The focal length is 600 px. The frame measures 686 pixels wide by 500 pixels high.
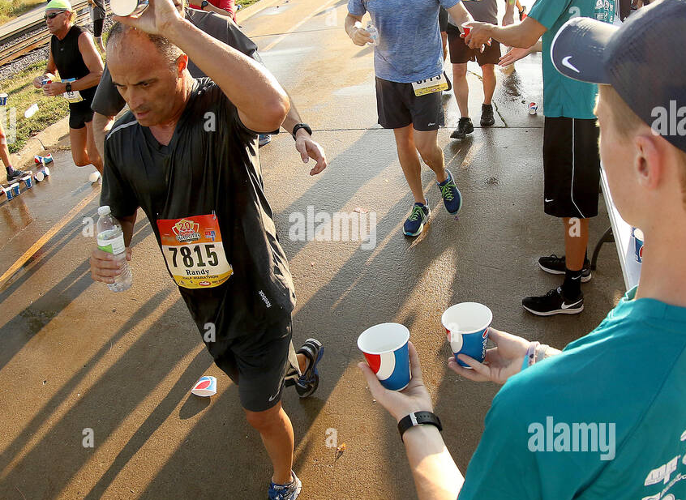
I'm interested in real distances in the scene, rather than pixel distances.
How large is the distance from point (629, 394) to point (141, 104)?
7.32 ft

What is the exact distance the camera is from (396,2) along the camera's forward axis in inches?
214

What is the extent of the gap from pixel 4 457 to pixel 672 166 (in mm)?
4432

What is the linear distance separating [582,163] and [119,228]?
321cm

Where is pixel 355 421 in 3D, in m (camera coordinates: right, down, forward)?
(0.08, 1.13, 3.90)

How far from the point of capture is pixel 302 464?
364cm

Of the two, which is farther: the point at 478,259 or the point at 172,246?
the point at 478,259

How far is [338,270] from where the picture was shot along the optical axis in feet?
18.1

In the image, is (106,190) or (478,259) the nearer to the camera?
(106,190)

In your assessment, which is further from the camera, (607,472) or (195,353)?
(195,353)

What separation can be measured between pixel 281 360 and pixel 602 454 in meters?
2.13

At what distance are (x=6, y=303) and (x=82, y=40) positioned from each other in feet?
9.81

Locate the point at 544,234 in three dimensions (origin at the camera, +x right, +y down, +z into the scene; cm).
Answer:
(187, -14, 558)

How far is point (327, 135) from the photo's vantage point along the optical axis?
8403 mm

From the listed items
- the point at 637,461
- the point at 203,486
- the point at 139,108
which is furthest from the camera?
the point at 203,486

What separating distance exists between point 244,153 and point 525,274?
3.12 m

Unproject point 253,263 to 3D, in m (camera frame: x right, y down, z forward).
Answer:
(-0.44, 0.07, 2.89)

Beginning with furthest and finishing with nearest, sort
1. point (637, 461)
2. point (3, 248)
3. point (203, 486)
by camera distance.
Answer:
1. point (3, 248)
2. point (203, 486)
3. point (637, 461)

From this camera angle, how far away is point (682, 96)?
1029 millimetres

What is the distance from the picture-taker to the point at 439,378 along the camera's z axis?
13.6ft

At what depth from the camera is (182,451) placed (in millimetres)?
3857

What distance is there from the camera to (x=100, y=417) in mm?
4227

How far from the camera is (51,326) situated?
5.33m
